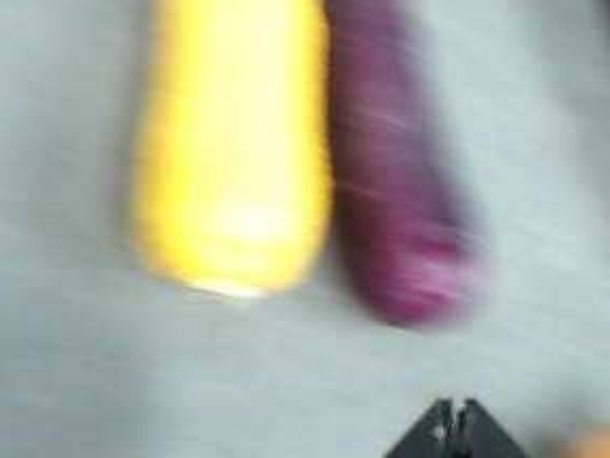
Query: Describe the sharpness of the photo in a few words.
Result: Blurry, with visible motion blur
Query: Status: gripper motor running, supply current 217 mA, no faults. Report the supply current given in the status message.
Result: The supply current is 217 mA.
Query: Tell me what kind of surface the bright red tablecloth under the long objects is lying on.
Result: There is no bright red tablecloth visible; the long objects are on a plain grey surface.
Query: distance camera the surface at [420, 193]
[cm]
Result: In camera coordinates, the surface at [420, 193] has a depth of 28.2 cm.
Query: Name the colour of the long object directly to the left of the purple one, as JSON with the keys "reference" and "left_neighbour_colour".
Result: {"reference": "purple object", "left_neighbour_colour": "yellow"}
